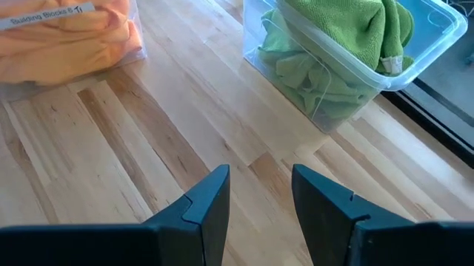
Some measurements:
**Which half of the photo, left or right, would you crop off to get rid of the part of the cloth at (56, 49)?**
Left

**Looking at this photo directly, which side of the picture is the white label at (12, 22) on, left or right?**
Left

